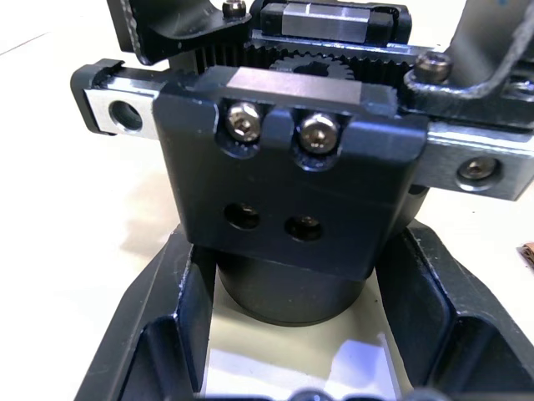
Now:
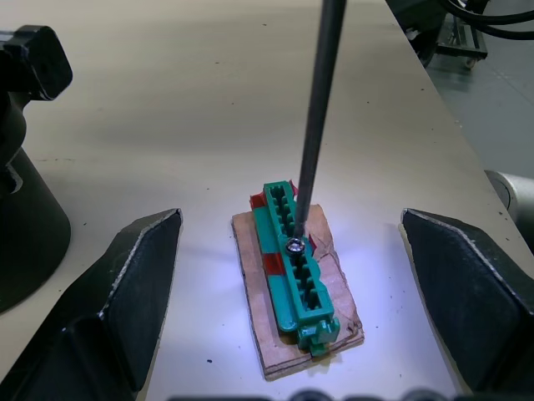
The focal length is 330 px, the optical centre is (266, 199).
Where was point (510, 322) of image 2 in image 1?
on the gripper
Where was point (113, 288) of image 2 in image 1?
on the gripper
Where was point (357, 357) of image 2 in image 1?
out of view
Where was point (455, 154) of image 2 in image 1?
out of view
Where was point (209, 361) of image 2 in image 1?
out of view
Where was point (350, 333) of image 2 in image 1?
out of view
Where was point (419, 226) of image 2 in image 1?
on the gripper
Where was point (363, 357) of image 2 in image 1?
out of view
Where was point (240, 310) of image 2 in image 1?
out of view
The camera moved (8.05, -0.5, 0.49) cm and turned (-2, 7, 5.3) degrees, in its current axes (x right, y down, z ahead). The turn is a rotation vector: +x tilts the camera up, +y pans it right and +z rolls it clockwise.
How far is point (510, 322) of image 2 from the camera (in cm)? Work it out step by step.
Same point in image 1: it moves with the camera, so can't triangulate
Depth by eye ≈ 5.9 cm
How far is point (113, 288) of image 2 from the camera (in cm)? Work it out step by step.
Same point in image 1: it moves with the camera, so can't triangulate
Depth by eye ≈ 6.2 cm
